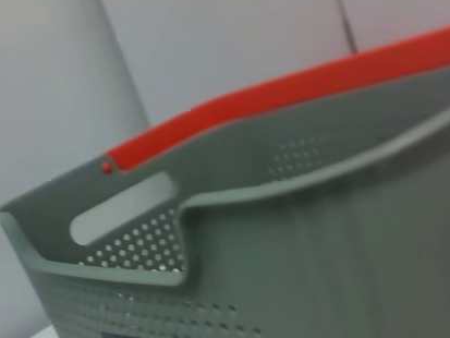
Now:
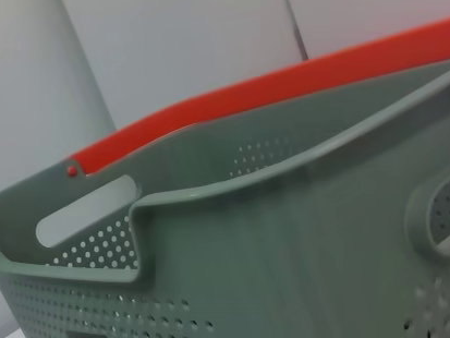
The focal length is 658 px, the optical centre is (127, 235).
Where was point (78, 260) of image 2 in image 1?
[113, 258]
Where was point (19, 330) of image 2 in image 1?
[50, 328]
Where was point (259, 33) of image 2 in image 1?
[304, 26]
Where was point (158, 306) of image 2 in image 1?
[202, 311]
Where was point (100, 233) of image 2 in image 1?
[135, 231]
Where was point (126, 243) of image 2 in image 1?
[162, 242]
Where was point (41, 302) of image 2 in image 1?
[77, 301]
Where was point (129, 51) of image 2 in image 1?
[166, 46]
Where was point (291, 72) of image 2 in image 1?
[339, 67]
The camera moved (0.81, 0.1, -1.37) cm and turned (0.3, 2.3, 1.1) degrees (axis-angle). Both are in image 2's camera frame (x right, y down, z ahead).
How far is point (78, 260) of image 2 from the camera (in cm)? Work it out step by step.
Match in image 1: (113, 258)
Lens distortion: small
With the camera's turn undone = (113, 258) rotated by (-0.3, -2.3, -1.1) degrees = (87, 262)
Parallax in x = 87 − 78 = 9 px, too small to triangulate
Depth by eye ≈ 59.2 cm
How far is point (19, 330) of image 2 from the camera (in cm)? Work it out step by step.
Match in image 1: (50, 328)
Lens distortion: small
With the camera's turn undone = (50, 328) rotated by (-0.3, -2.3, -1.1) degrees = (25, 334)
Parallax in x = 25 − 19 = 6 px, too small to triangulate
Depth by eye ≈ 83.8 cm
